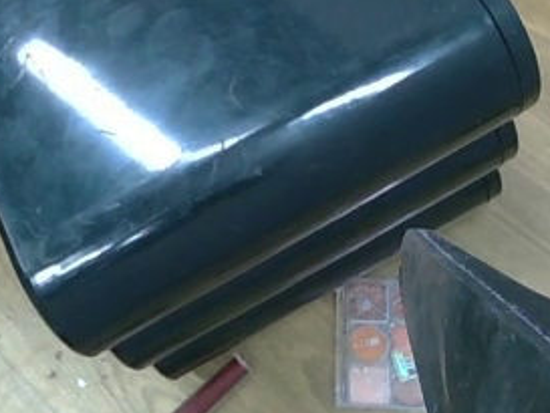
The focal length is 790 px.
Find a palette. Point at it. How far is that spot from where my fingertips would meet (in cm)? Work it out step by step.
Where the fingertips would meet: at (170, 250), depth ≈ 14.9 cm
Palette: at (373, 347), depth ≈ 40.4 cm
Ahead = object depth - fingertip depth = 40.4 - 14.9 = 25.5 cm
Right of the fingertips ≈ 9.3 cm
Down from the fingertips ≈ 8.4 cm
Distance = √(ahead² + right² + down²) = √(25.5² + 9.3² + 8.4²) = 28.4 cm
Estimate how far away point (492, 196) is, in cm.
38.5
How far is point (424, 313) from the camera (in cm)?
13.3
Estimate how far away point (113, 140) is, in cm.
27.6
